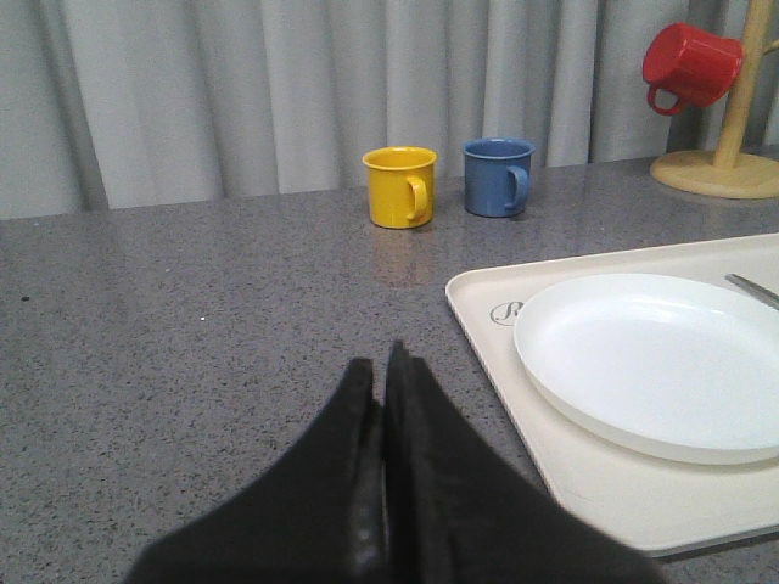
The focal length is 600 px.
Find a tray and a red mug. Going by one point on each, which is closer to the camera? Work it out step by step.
Tray: pixel (663, 507), depth ≈ 28.8 cm
Red mug: pixel (690, 63), depth ≈ 61.7 cm
Depths: 28.8 < 61.7
Closer to the camera: tray
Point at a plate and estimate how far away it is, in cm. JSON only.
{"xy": [661, 364], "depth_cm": 38.5}
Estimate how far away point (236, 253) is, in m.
0.58
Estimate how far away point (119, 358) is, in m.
0.42
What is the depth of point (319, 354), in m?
0.42
